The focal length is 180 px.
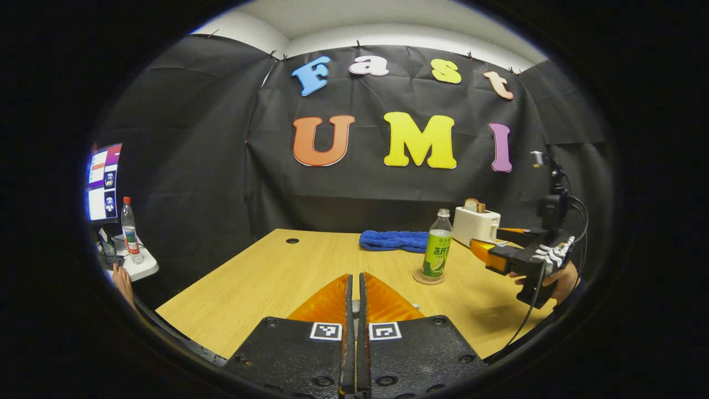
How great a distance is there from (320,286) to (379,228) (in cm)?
45.2

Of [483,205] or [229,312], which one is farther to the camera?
[483,205]

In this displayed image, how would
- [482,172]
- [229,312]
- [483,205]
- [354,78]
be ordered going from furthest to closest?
[354,78]
[482,172]
[483,205]
[229,312]

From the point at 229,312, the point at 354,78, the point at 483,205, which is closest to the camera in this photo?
the point at 229,312

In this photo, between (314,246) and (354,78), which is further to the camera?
(354,78)

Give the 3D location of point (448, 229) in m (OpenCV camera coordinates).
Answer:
(0.216, 0.069, 0.357)

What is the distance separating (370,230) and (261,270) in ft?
1.550

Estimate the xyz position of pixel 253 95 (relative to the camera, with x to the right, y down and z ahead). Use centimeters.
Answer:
(-58.2, -71.4, 72.7)

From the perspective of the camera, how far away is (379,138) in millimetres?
743

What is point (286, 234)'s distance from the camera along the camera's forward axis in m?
0.733

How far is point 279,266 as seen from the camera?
0.446 metres

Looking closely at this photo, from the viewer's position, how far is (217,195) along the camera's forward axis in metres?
0.651

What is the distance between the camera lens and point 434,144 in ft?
2.287

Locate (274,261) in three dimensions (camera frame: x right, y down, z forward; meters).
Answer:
(-0.240, 0.201, 0.474)

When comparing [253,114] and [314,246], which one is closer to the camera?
[314,246]

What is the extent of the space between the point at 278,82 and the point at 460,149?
3.594ft

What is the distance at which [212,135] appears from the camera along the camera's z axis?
575 millimetres

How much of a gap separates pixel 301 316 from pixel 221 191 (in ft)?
2.795

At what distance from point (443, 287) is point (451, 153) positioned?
2.076 feet

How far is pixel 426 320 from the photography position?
64 millimetres

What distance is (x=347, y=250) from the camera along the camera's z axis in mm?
597

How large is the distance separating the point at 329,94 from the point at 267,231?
0.887 meters

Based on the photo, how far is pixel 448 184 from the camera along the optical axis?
0.700 meters
